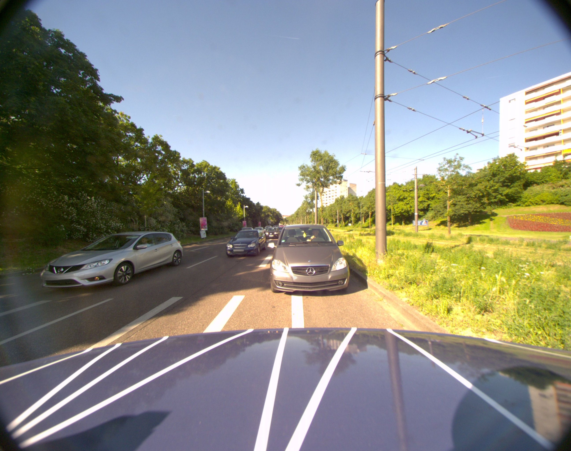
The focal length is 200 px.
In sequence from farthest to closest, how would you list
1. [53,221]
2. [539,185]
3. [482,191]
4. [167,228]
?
[539,185], [482,191], [167,228], [53,221]

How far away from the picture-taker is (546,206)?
32.3 m

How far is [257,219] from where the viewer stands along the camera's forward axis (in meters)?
75.1

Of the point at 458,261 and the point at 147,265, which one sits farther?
the point at 147,265

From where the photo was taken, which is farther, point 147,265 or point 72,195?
point 72,195

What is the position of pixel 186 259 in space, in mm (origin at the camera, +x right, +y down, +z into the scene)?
(-5400, 1720, 10775)

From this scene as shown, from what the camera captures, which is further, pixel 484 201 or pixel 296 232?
pixel 484 201

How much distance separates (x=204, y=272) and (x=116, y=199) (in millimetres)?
17727

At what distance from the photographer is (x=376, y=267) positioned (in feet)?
20.0

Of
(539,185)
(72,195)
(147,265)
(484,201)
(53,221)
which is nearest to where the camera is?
(147,265)

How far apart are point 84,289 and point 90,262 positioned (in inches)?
28.3

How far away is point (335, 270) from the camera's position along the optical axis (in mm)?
4288

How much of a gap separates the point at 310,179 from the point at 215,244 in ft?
35.8

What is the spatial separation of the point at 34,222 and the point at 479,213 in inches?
2262

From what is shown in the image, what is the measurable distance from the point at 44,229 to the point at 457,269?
2044 centimetres

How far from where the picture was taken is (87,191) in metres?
16.1

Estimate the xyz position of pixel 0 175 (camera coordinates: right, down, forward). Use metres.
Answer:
(-12.34, -2.24, 8.66)

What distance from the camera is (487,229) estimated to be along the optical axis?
1225 inches

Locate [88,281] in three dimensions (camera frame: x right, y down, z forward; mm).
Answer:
(-4974, 1342, 5032)

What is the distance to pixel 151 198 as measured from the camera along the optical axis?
751 inches

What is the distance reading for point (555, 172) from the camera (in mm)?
35551

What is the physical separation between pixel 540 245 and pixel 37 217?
29.1 m

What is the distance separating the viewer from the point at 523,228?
2768cm
